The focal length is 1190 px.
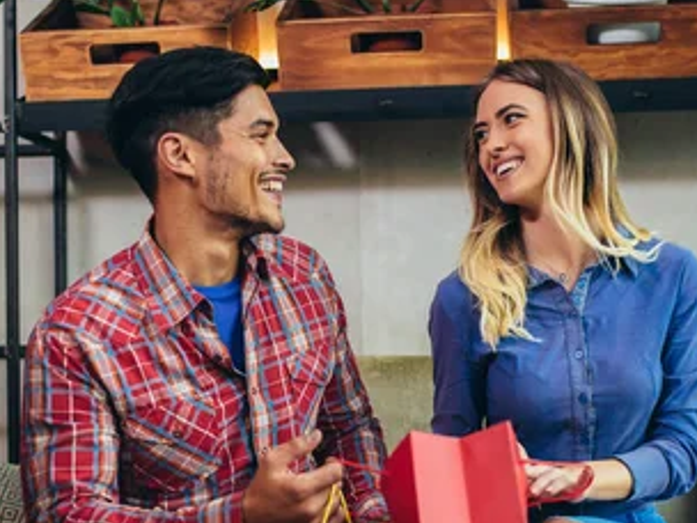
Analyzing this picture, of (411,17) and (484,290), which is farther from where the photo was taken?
(411,17)

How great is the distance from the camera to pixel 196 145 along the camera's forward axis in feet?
6.63

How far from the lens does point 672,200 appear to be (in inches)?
108

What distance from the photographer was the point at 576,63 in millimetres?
2428

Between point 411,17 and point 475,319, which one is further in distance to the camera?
point 411,17

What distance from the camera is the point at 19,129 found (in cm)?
260

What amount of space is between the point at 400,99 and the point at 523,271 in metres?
0.63

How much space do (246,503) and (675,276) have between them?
80cm

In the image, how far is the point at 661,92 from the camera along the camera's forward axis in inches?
95.1

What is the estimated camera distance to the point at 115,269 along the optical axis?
196 cm

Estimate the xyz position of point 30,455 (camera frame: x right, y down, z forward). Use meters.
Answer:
(-0.48, 0.29, 1.80)

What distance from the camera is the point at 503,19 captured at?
108 inches

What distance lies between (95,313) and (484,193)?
0.69m

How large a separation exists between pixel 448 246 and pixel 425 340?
9.0 inches

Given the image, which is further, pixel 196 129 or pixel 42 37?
pixel 42 37

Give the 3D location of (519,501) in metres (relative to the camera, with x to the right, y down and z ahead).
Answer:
(0.20, 0.28, 1.39)

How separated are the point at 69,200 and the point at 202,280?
96 cm

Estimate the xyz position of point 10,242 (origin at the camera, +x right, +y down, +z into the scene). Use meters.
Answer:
(-0.74, -0.04, 2.61)

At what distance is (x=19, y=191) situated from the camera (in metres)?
2.86

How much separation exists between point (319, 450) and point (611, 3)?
3.53 feet

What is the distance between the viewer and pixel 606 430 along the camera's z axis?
6.05 ft
